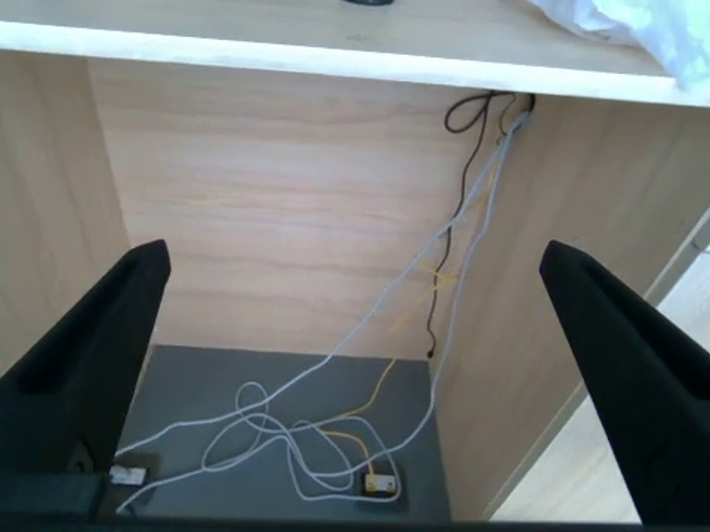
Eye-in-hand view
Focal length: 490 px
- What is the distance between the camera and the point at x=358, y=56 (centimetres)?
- 34.4 cm.
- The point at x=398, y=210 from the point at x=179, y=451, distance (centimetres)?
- 71.5 cm.
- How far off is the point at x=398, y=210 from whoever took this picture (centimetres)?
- 101.7 cm.
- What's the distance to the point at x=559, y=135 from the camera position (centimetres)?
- 73.6 cm.
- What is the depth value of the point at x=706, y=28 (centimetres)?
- 34.3 cm.
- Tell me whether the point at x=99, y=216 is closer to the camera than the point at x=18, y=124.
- No.
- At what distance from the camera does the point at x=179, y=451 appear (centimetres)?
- 107.5 cm.
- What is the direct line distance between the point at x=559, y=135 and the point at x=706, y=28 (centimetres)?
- 40.0 cm.
